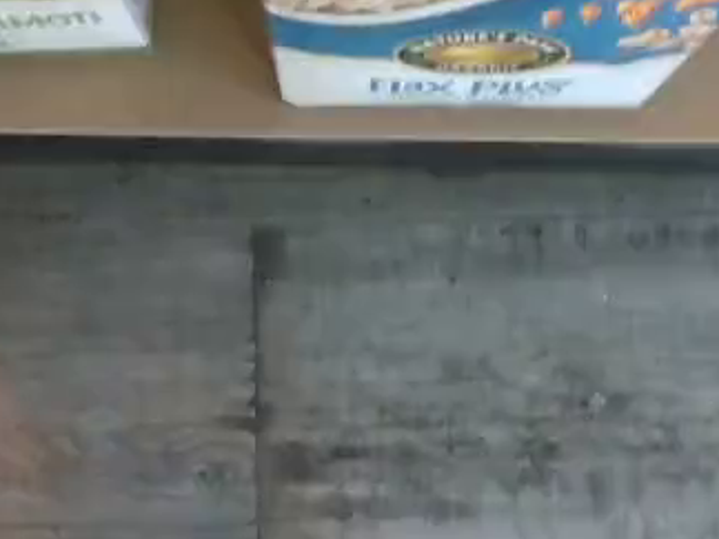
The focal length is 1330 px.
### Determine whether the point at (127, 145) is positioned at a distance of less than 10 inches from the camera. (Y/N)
N.

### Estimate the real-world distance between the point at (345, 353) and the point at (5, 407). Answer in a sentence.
The distance from the point at (345, 353) to the point at (5, 407) is 5.5 inches.

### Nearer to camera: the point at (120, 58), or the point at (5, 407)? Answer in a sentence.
Of the point at (120, 58) and the point at (5, 407), nearest the camera position is the point at (120, 58).

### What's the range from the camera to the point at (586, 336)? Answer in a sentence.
The point at (586, 336) has a depth from the camera of 21.3 inches.

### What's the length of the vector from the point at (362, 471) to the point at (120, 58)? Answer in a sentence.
A straight line from the point at (362, 471) to the point at (120, 58) would be 7.5 inches long.

